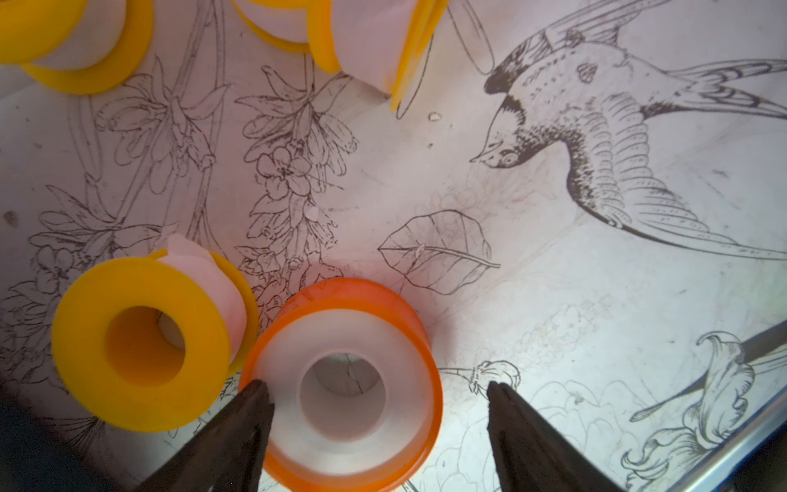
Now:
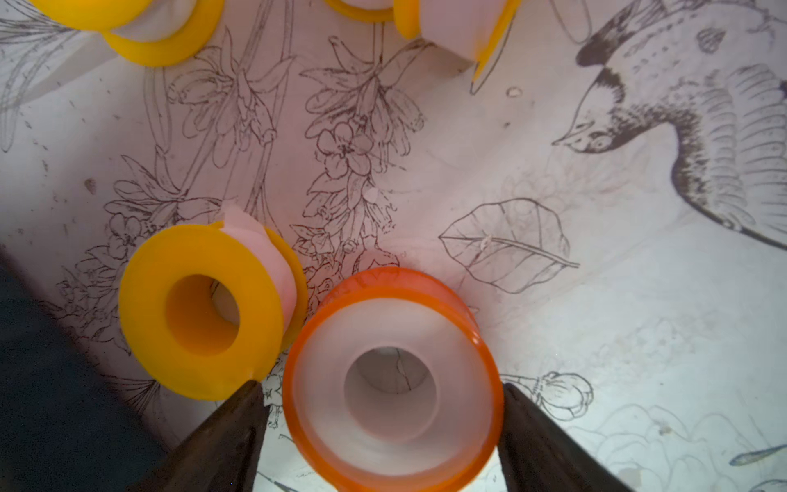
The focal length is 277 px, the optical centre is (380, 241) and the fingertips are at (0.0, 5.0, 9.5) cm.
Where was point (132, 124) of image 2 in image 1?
[56, 152]
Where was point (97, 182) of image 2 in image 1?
[19, 214]
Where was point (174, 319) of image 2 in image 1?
[115, 353]
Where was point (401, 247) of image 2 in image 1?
[344, 260]
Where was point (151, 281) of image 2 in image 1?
[88, 317]
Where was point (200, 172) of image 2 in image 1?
[137, 199]
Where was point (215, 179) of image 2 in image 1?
[154, 206]
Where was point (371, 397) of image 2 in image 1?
[330, 403]
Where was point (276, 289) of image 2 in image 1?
[220, 314]
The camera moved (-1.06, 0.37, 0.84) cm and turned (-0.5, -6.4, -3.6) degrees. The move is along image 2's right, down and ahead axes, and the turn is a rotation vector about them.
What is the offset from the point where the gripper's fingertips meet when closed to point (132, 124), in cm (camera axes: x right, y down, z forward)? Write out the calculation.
In image 1: (56, 152)
Lens distortion: small
With the camera's turn undone = (56, 152) rotated by (0.5, 6.4, 3.6) degrees = (126, 142)
Parallax in y = 142 - 124 = 18 px
Pixels from centre = 142 - 241 = -99 px
Depth = (focal length * move down - pixels from centre * move ahead) / parallax = (277 * 0.37 - (-99) * 0.84) / 18 = (102.49 - (-83.16)) / 18 = 185.65 / 18 = 10.3 cm
Right of the camera ~ -9.3 cm
Down from the camera ~ -4.1 cm
From the fingertips = (right, down, depth) - fingertips = (-9.3, -4.1, 10.3) - (0.0, 5.0, 9.5) = (-9.3, -9.1, 0.8) cm
Is that point where the fingertips would close? no
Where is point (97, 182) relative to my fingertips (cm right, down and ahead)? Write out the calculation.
In image 1: (19, 214)
Lens distortion: small, but non-square pixels can throw off triangulation
Depth by eye ~ 11.5 cm
Right of the camera ~ -11.8 cm
Down from the camera ~ -2.3 cm
From the fingertips = (right, down, depth) - fingertips = (-11.8, -2.3, 11.5) - (0.0, 5.0, 9.5) = (-11.8, -7.3, 2.0) cm
Is that point where the fingertips would close? no
